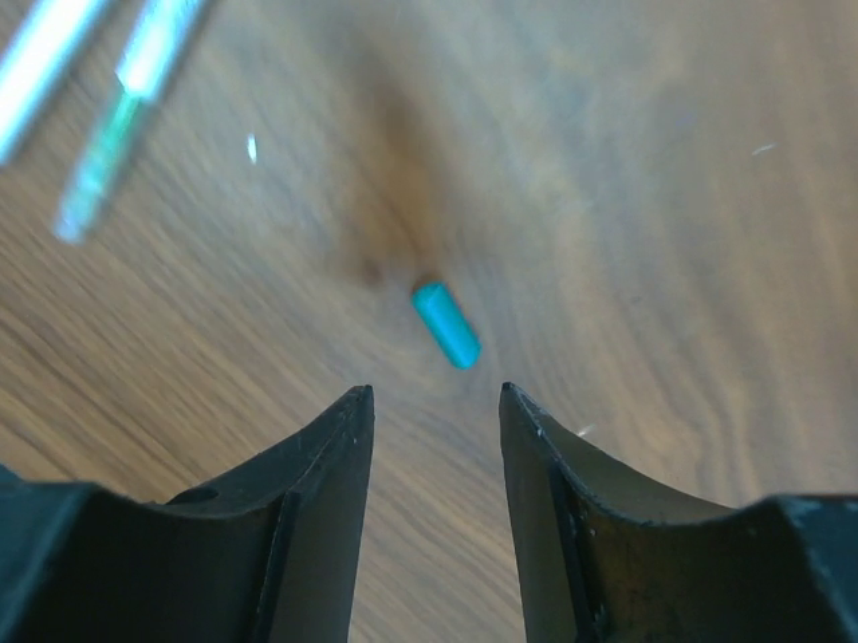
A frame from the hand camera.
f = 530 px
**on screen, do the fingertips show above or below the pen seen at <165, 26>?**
Below

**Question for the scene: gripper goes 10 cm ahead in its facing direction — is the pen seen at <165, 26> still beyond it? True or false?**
False

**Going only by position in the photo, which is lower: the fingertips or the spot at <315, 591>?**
The spot at <315, 591>

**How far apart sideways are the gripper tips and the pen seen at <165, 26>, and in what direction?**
6.9 cm left

